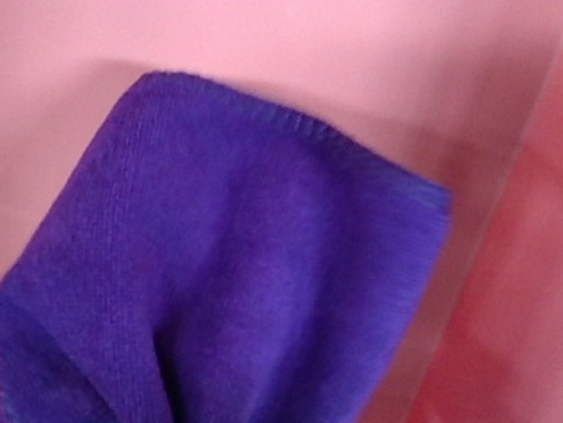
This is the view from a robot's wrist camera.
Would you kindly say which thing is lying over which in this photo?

A purple cloth is lying over a pink surface.

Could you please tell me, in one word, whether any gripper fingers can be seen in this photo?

No

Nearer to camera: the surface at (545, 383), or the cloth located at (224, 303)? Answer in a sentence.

Of the surface at (545, 383) and the cloth located at (224, 303), the shallower in depth is the cloth located at (224, 303).

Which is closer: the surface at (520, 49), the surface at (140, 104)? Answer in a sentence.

Between the surface at (520, 49) and the surface at (140, 104), the one closer to the camera is the surface at (140, 104).

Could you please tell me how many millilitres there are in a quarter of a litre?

There are 250 millilitres in a quarter of a litre.

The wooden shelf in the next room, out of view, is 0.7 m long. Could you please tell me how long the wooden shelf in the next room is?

The wooden shelf in the next room is 0.7 m long.

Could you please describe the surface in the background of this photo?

The background is a smooth, mostly pink surface with a redder area on the right.

